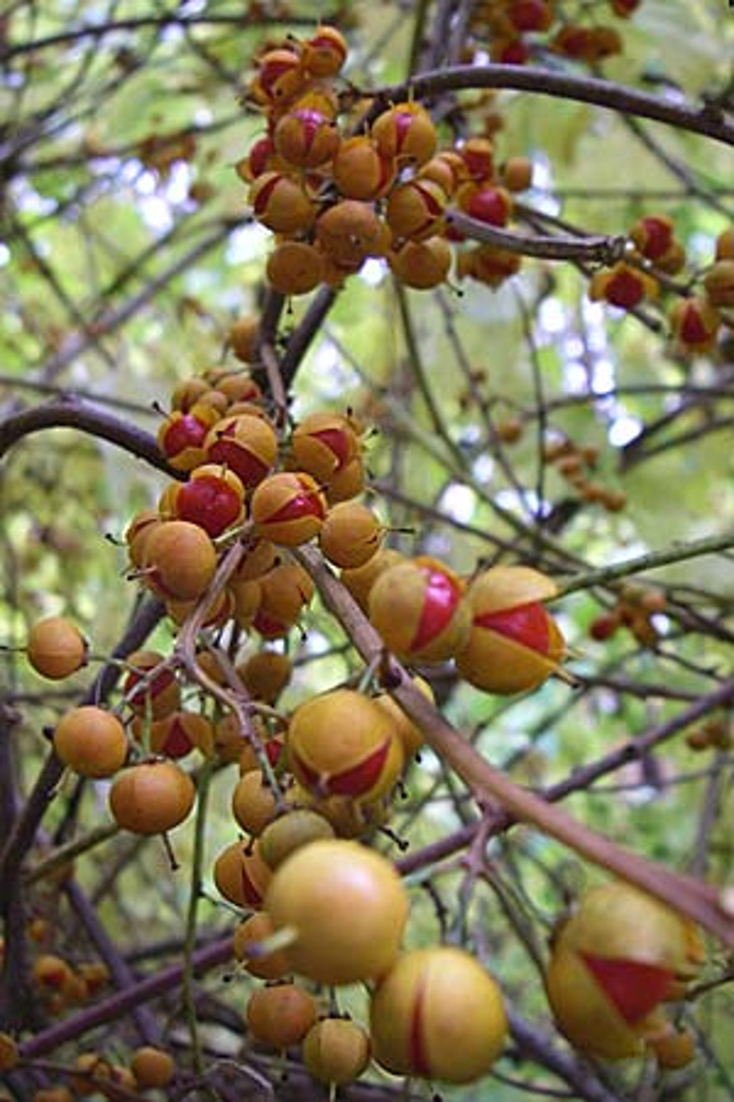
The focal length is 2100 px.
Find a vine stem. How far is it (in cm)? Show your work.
Pixel: (194, 914)
Edge pixels: (196, 1073), (209, 762)
Size in pixels = √((209 - 196)² + (1073 - 762)²) = 311 px
Real size ≈ 3.3 cm
Distance = focal length × real size / size in pixels = 2100 × 3.3 / 311 = 22.3 cm
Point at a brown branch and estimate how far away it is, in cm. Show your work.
Pixel: (126, 1000)
Edge pixels: (23, 1054), (231, 946)
Size in pixels = √((231 - 23)² + (1054 - 946)²) = 234 px
Real size ≈ 3.5 cm
Distance = focal length × real size / size in pixels = 2100 × 3.5 / 234 = 31.4 cm
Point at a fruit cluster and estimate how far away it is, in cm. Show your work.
Pixel: (365, 179)
Edge pixels: (250, 99), (517, 268)
Size in pixels = √((517 - 250)² + (268 - 99)²) = 316 px
Real size ≈ 4.3 cm
Distance = focal length × real size / size in pixels = 2100 × 4.3 / 316 = 28.6 cm
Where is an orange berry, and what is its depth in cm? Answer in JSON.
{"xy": [91, 740], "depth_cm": 22.8}
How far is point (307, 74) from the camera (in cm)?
29.8
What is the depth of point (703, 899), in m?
0.182
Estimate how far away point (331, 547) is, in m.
0.240
